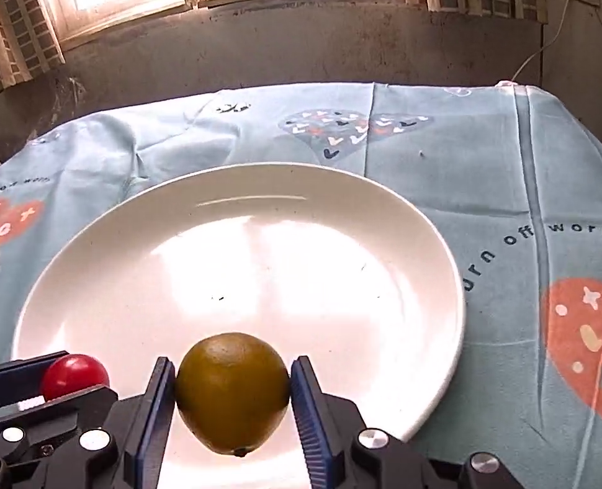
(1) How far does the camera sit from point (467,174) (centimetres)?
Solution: 29.3 cm
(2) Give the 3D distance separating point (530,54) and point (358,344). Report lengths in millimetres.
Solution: 1011 mm
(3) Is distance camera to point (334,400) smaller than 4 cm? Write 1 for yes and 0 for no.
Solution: 0
